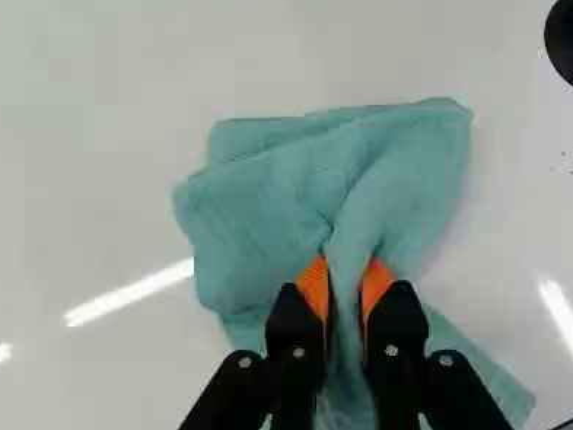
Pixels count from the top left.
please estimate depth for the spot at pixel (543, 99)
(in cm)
19.6
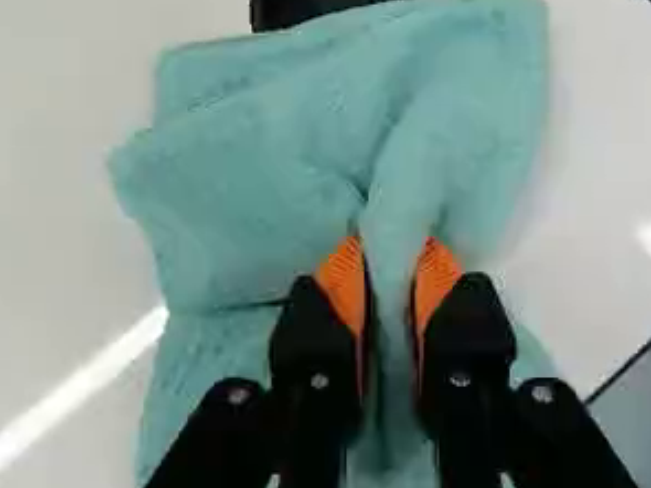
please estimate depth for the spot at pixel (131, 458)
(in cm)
22.5
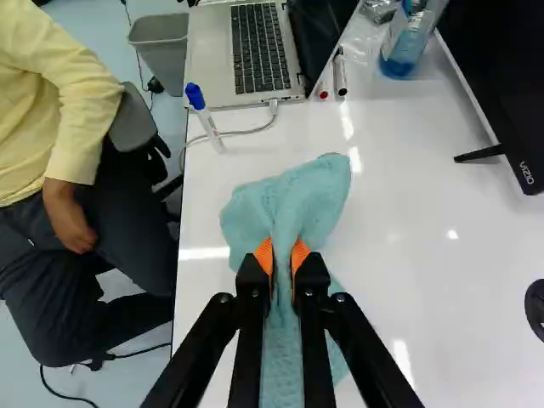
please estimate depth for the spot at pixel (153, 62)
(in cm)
115.1
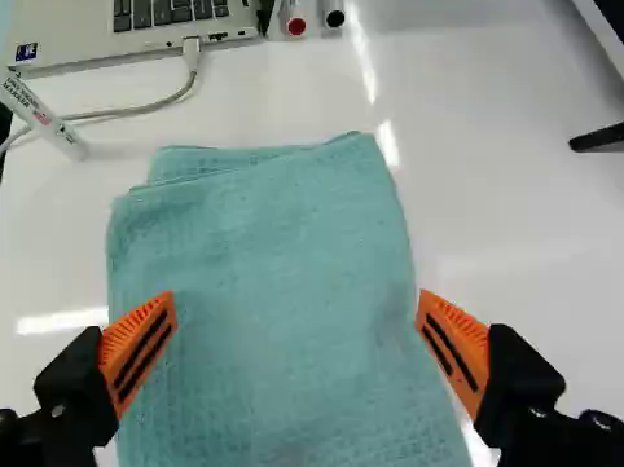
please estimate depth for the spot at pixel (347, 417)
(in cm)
16.9
